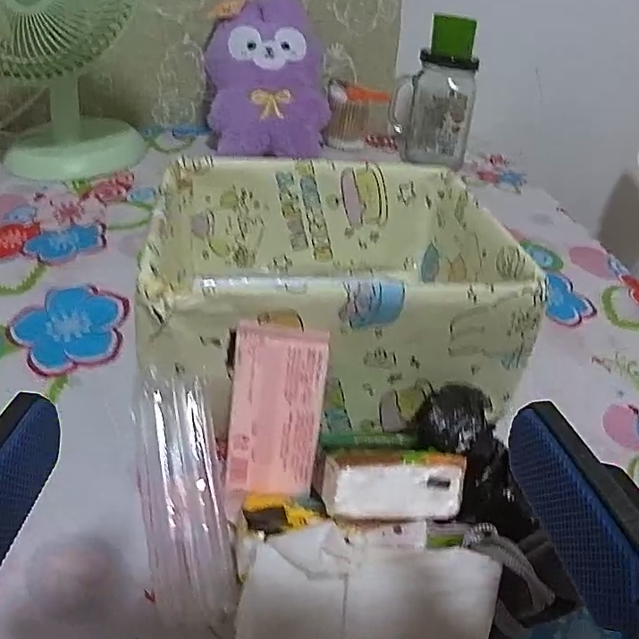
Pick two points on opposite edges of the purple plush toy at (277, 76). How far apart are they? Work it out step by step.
Real size ≈ 12.8 cm
Endpoints: (211, 80), (320, 74)
Size in pixels = √((320 - 211)² + (80 - 74)²) = 109 px
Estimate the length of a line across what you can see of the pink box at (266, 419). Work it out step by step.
Real size ≈ 3.9 cm
Endpoints: (230, 417), (319, 424)
Size in pixels = √((319 - 230)² + (424 - 417)²) = 89 px
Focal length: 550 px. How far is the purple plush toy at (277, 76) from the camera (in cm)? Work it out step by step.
Distance = focal length × real size / size in pixels = 550 × 12.8 / 109 = 64.6 cm
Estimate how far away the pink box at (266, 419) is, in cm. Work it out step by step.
Distance = focal length × real size / size in pixels = 550 × 3.9 / 89 = 24.1 cm
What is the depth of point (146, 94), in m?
0.713
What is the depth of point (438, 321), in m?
0.245
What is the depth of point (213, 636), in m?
0.181
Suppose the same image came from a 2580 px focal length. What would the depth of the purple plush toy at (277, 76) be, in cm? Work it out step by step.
Distance = focal length × real size / size in pixels = 2580 × 12.8 / 109 = 303.0 cm
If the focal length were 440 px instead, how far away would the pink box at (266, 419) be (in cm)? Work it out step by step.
Distance = focal length × real size / size in pixels = 440 × 3.9 / 89 = 19.3 cm
